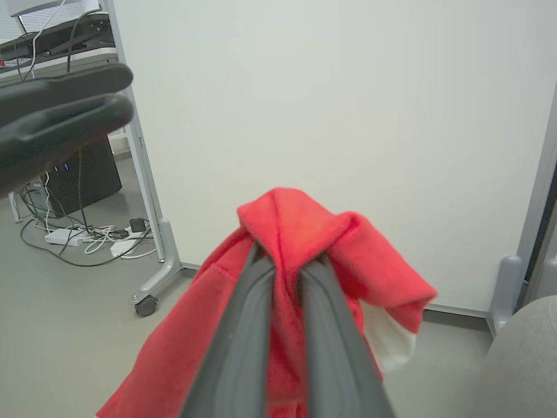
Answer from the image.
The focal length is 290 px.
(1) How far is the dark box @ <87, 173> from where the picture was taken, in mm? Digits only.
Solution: 1897
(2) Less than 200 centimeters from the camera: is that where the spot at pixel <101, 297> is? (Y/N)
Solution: Y
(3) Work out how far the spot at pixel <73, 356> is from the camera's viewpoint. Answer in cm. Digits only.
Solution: 75.2
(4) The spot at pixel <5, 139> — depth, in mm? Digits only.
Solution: 77
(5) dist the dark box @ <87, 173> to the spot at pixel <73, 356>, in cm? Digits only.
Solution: 148.9
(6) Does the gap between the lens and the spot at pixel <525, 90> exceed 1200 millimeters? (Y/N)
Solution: N
